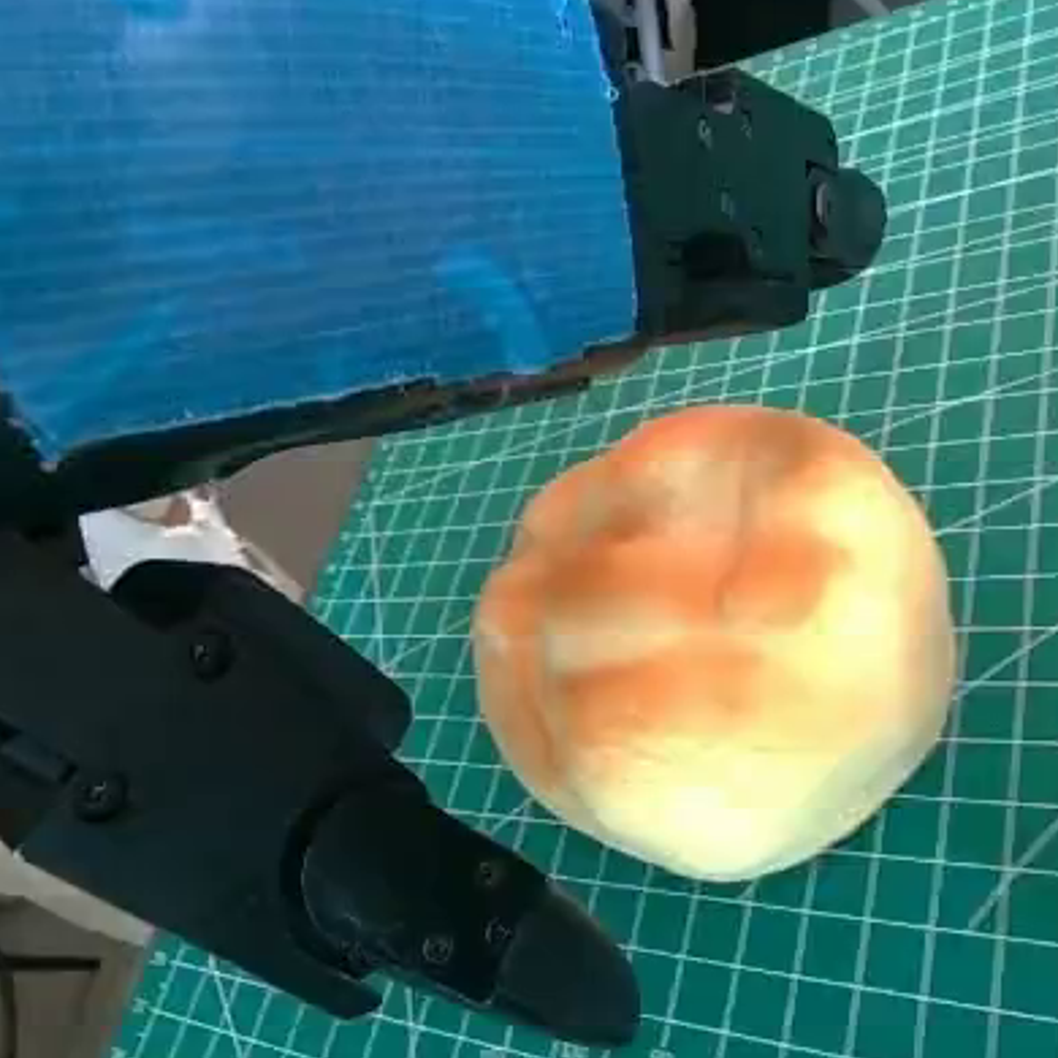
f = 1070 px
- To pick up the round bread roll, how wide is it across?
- Approx. 7.2 cm.
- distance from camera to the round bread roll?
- Approx. 14.5 cm.
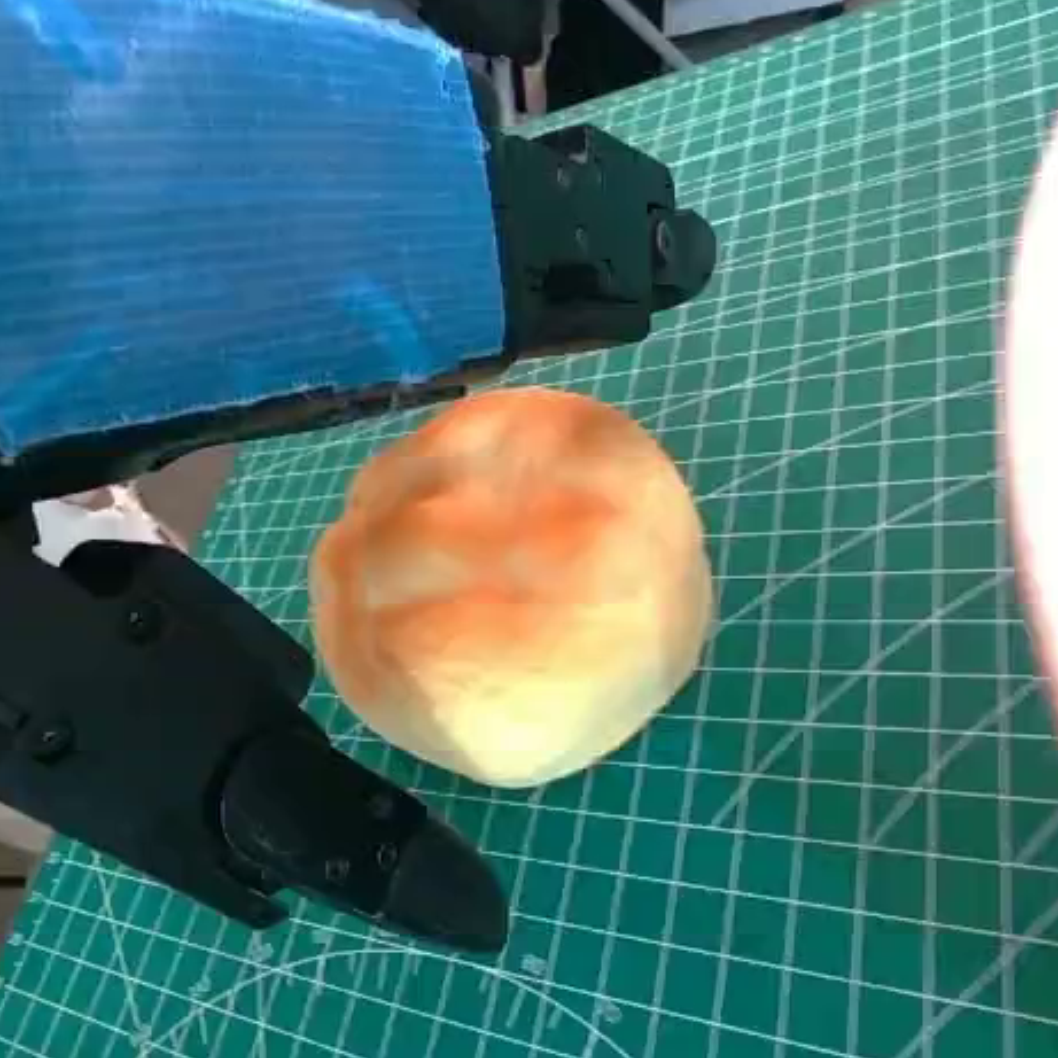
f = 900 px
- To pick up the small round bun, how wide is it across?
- Approx. 7.1 cm.
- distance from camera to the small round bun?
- Approx. 14.5 cm.
